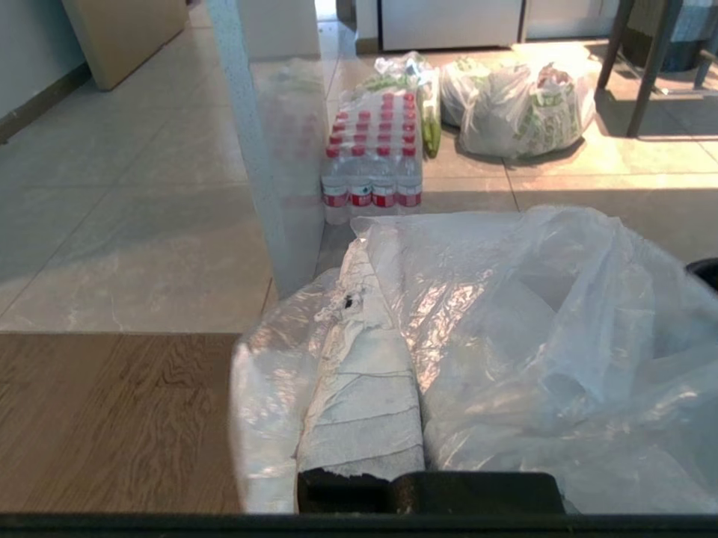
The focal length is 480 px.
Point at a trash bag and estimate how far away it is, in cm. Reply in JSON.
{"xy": [531, 109], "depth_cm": 140.9}
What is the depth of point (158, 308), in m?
1.099
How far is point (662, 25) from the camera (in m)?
1.402
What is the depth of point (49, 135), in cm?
187.4
